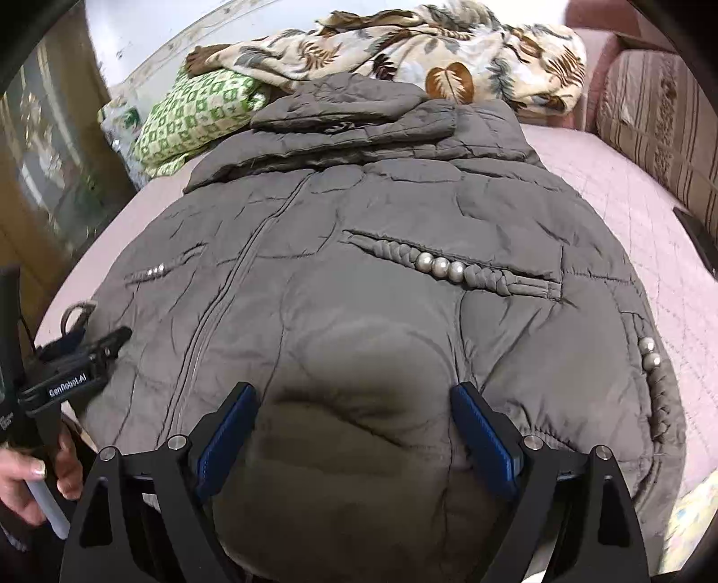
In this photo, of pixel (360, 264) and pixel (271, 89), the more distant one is pixel (271, 89).
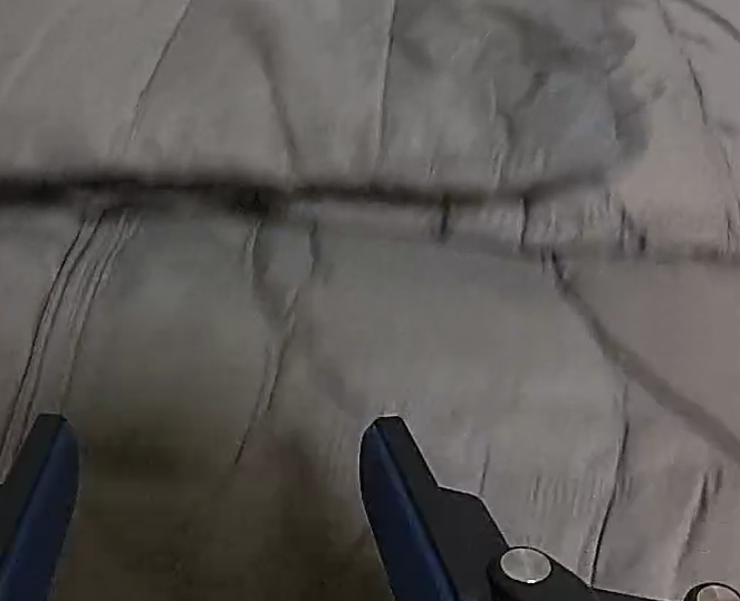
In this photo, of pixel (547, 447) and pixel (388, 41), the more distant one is pixel (388, 41).
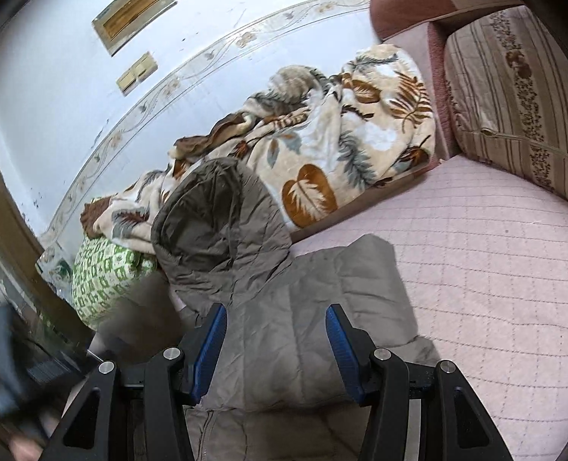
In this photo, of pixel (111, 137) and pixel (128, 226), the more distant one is pixel (111, 137).
